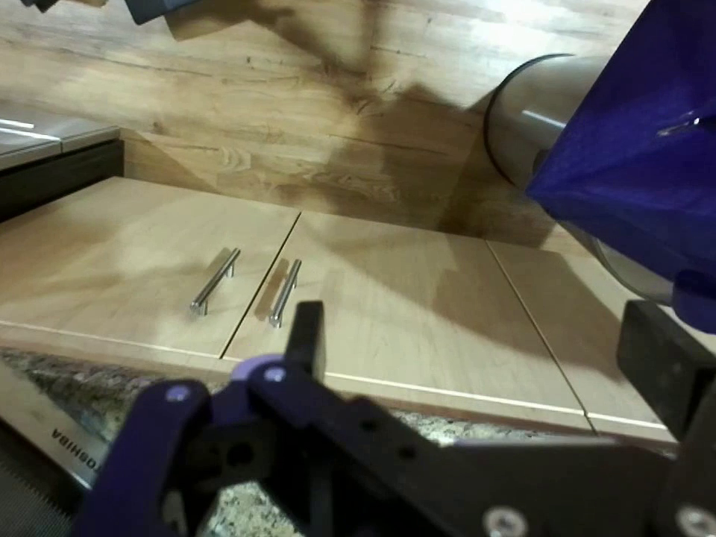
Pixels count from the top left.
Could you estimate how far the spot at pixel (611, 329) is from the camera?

Around 837 millimetres

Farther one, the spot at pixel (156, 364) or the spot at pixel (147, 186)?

The spot at pixel (147, 186)

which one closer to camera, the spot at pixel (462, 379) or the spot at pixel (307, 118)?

The spot at pixel (462, 379)

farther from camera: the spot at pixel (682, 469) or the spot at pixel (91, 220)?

The spot at pixel (91, 220)

